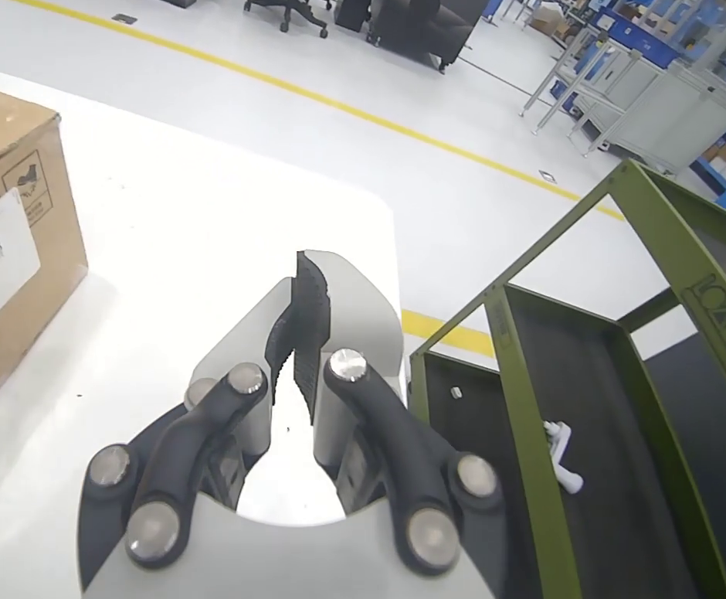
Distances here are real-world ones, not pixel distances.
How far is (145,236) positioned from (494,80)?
12.716 feet

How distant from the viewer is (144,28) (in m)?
1.757

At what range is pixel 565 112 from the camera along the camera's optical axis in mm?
3638

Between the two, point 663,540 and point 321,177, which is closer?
point 321,177

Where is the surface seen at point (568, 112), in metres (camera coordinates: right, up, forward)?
(1.947, 1.772, 3.661)

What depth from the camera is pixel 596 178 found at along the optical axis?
2917mm

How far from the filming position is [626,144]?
315.6 centimetres

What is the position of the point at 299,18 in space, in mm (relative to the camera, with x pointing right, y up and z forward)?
(-484, 2173, 2670)

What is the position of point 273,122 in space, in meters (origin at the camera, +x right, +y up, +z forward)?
(-0.441, 0.864, 1.728)

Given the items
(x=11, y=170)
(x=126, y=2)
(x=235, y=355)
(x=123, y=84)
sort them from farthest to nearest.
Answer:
(x=126, y=2)
(x=123, y=84)
(x=11, y=170)
(x=235, y=355)

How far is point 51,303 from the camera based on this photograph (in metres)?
0.270

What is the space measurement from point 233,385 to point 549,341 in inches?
35.29

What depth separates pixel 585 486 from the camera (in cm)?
68.1

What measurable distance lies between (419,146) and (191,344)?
211.0cm

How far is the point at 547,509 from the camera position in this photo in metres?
0.588

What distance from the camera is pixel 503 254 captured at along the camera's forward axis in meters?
1.852

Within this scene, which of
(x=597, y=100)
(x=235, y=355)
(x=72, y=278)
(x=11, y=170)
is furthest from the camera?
(x=597, y=100)

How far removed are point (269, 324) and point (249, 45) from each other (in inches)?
102.70

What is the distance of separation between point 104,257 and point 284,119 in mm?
1690

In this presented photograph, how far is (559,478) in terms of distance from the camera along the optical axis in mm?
644

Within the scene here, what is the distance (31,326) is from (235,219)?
9.60 inches

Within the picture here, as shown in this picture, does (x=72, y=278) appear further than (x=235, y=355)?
Yes

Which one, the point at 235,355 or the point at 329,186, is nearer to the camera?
the point at 235,355
